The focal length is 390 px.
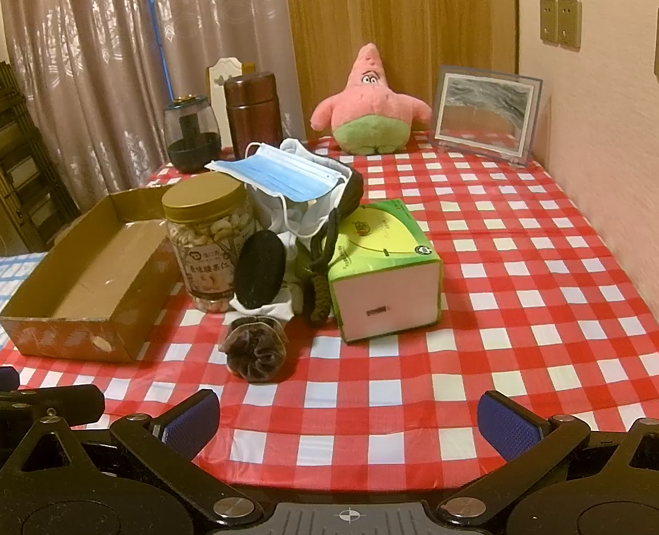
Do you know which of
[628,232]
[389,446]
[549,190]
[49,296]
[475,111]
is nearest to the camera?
[389,446]

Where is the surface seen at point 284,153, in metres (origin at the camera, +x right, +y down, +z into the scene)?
(-0.055, -0.138, 0.463)

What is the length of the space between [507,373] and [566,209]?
35.3 cm

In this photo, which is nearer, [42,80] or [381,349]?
[381,349]

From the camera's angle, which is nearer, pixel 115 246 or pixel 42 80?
pixel 115 246

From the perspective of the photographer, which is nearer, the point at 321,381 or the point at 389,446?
the point at 389,446

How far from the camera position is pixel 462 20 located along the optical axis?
2.325 feet

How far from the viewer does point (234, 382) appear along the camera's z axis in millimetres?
348

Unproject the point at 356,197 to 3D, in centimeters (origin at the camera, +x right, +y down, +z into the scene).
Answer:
(2.5, -6.5, 36.6)

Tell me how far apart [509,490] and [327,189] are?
0.360 meters

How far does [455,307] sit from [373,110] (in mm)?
472

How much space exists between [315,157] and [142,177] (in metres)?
1.879

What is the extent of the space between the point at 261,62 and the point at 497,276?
158.2cm

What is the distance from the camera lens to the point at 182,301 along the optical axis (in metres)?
0.465

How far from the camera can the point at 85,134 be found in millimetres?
1833

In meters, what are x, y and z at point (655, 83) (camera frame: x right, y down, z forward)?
(0.359, -0.219, 0.293)

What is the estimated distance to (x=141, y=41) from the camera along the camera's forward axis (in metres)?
1.475

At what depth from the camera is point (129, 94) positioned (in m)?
1.668

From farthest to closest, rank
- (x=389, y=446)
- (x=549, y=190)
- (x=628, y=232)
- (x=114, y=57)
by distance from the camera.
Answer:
(x=114, y=57), (x=549, y=190), (x=628, y=232), (x=389, y=446)

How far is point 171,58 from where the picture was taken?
5.131ft

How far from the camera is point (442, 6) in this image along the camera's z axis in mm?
695

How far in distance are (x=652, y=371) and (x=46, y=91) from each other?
2658 mm

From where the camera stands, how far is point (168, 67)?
1595mm
